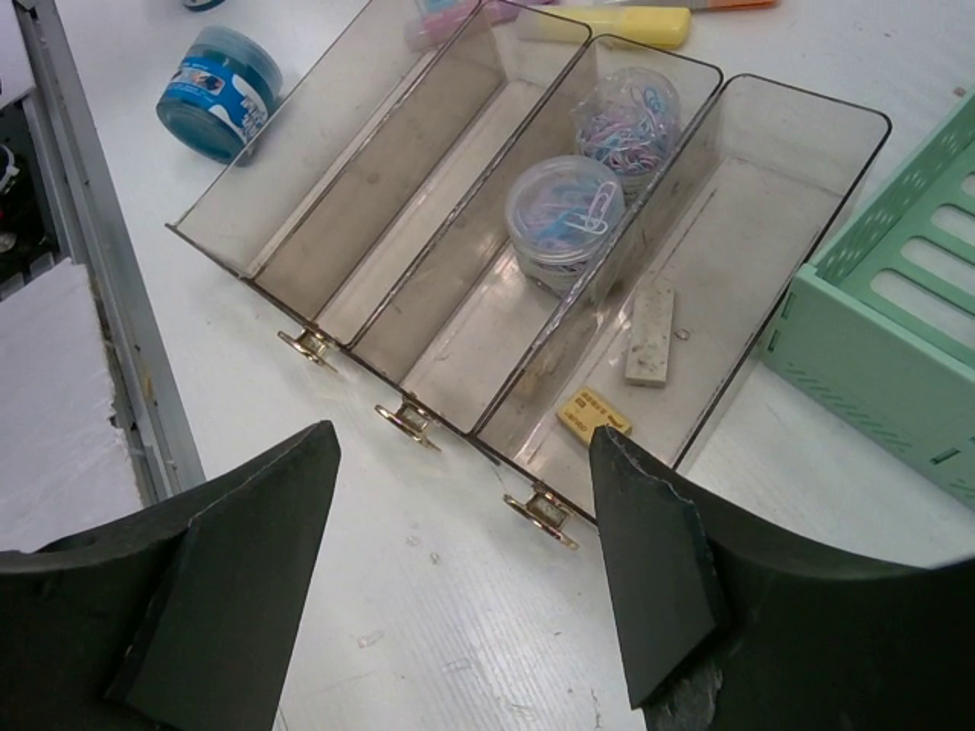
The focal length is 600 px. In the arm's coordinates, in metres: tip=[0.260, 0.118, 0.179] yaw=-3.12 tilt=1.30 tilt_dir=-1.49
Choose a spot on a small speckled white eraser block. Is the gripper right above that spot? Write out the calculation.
Small speckled white eraser block: at (651, 319)
Spot straight below the gripper: (542, 522)
Gap right in the image ~ 0.057 m
Gap up in the image ~ 0.106 m
Image right, in the arm's axes = (cos(yaw), sin(yaw)) = (cos(-3.12), sin(-3.12)) = (-1.000, -0.022)
Image up, in the arm's axes = (-sin(yaw), cos(yaw)) = (0.022, -1.000)
Move = gap right * image right + gap up * image up = 0.057 * (-1.000, -0.022) + 0.106 * (0.022, -1.000) = (-0.055, -0.107) m
Target = tip + move = (0.260, 0.118) + (-0.055, -0.107) = (0.205, 0.011) m
Length of the move = sqrt((-0.055)**2 + (-0.107)**2) = 0.120 m
Lined up (within 0.02 m)? 0.120 >= 0.02, so no
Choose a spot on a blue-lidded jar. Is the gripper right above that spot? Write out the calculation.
Blue-lidded jar: at (218, 99)
Spot straight below the gripper: (542, 522)
Gap right in the image ~ -0.211 m
Gap up in the image ~ 0.290 m
Image right, in the arm's axes = (cos(yaw), sin(yaw)) = (cos(-3.12), sin(-3.12)) = (-1.000, -0.022)
Image up, in the arm's axes = (-sin(yaw), cos(yaw)) = (0.022, -1.000)
Move = gap right * image right + gap up * image up = -0.211 * (-1.000, -0.022) + 0.290 * (0.022, -1.000) = (0.217, -0.285) m
Target = tip + move = (0.260, 0.118) + (0.217, -0.285) = (0.477, -0.167) m
Length of the move = sqrt(0.217**2 + (-0.285)**2) = 0.358 m
Lined up (within 0.02 m)? 0.358 >= 0.02, so no
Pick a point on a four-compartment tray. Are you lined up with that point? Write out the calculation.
Four-compartment tray: at (360, 220)
Spot straight below the gripper: (542, 522)
Gap right in the image ~ -0.107 m
Gap up in the image ~ 0.189 m
Image right, in the arm's axes = (cos(yaw), sin(yaw)) = (cos(-3.12), sin(-3.12)) = (-1.000, -0.022)
Image up, in the arm's axes = (-sin(yaw), cos(yaw)) = (0.022, -1.000)
Move = gap right * image right + gap up * image up = -0.107 * (-1.000, -0.022) + 0.189 * (0.022, -1.000) = (0.111, -0.187) m
Target = tip + move = (0.260, 0.118) + (0.111, -0.187) = (0.371, -0.069) m
Length of the move = sqrt(0.111**2 + (-0.187)**2) = 0.217 m
Lined up (within 0.02 m)? 0.217 >= 0.02, so no
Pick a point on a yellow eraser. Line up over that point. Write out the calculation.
Yellow eraser: at (587, 411)
Spot straight below the gripper: (542, 522)
Gap right in the image ~ 0.021 m
Gap up in the image ~ 0.058 m
Image right, in the arm's axes = (cos(yaw), sin(yaw)) = (cos(-3.12), sin(-3.12)) = (-1.000, -0.022)
Image up, in the arm's axes = (-sin(yaw), cos(yaw)) = (0.022, -1.000)
Move = gap right * image right + gap up * image up = 0.021 * (-1.000, -0.022) + 0.058 * (0.022, -1.000) = (-0.020, -0.058) m
Target = tip + move = (0.260, 0.118) + (-0.020, -0.058) = (0.240, 0.060) m
Length of the move = sqrt((-0.020)**2 + (-0.058)**2) = 0.061 m
Lined up already (within 0.02 m)? 0.061 >= 0.02, so no
